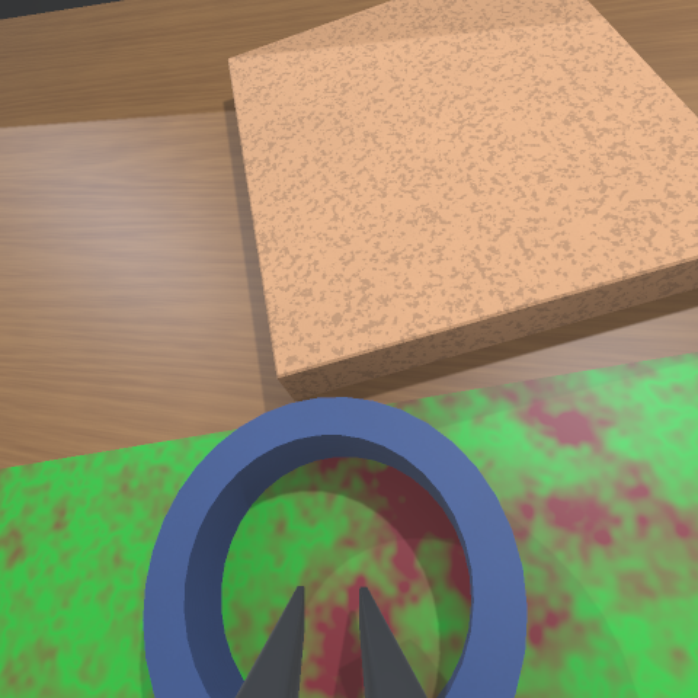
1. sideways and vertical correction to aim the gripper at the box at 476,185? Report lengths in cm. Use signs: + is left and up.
[-5.3, 12.9]
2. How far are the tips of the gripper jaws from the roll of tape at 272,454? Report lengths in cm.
4.5
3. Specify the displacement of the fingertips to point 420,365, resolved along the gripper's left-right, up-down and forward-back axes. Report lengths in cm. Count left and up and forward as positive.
[-3.2, 6.3, 4.3]
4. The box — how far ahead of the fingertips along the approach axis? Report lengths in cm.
5.2
